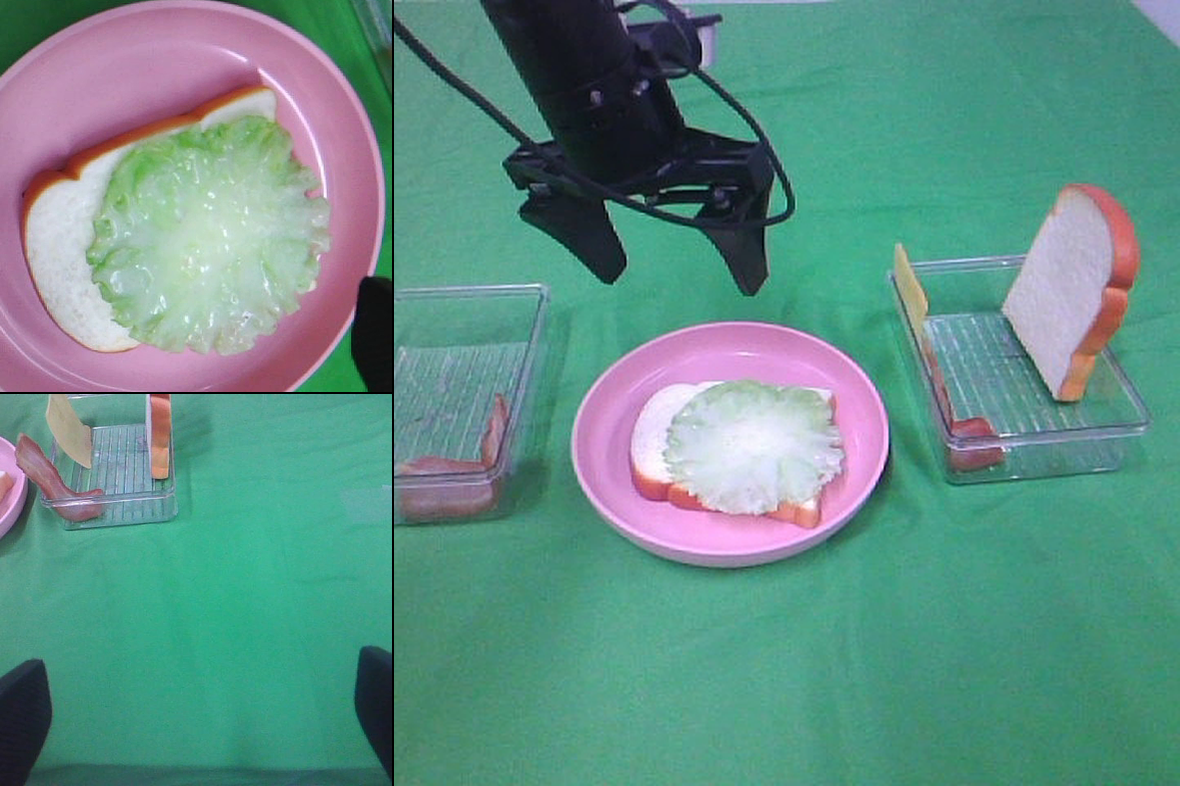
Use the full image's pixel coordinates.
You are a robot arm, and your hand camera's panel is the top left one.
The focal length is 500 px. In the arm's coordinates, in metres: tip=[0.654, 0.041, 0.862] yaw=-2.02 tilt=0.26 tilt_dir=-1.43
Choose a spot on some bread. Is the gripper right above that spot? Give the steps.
Bread: at (58, 256)
Where the gripper would land: (96, 202)
Error right in the image ≈ -0.017 m
Error up in the image ≈ -0.025 m
Image right, in the arm's axes = (cos(yaw), sin(yaw)) = (cos(-2.02), sin(-2.02)) = (-0.434, -0.901)
Image up, in the arm's axes = (-sin(yaw), cos(yaw)) = (0.901, -0.434)
Move = error right * image right + error up * image up = -0.017 * (-0.434, -0.901) + (-0.025) * (0.901, -0.434) = (-0.015, 0.026) m
Target = tip + move = (0.654, 0.041) + (-0.015, 0.026) = (0.639, 0.067) m
Distance to move = sqrt((-0.015)^2 + 0.026^2) = 0.030 m
Lined up (within 0.02 m)? 0.030 >= 0.02, so no
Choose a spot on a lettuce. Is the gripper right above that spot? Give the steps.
Lettuce: at (210, 236)
Where the gripper would land: (96, 202)
Error right in the image ≈ 0.053 m
Error up in the image ≈ -0.019 m
Image right, in the arm's axes = (cos(yaw), sin(yaw)) = (cos(-2.02), sin(-2.02)) = (-0.434, -0.901)
Image up, in the arm's axes = (-sin(yaw), cos(yaw)) = (0.901, -0.434)
Move = error right * image right + error up * image up = 0.053 * (-0.434, -0.901) + (-0.019) * (0.901, -0.434) = (-0.040, -0.040) m
Target = tip + move = (0.654, 0.041) + (-0.040, -0.040) = (0.614, 0.001) m
Distance to move = sqrt((-0.040)^2 + (-0.040)^2) = 0.057 m
Lined up (within 0.02 m)? 0.057 >= 0.02, so no
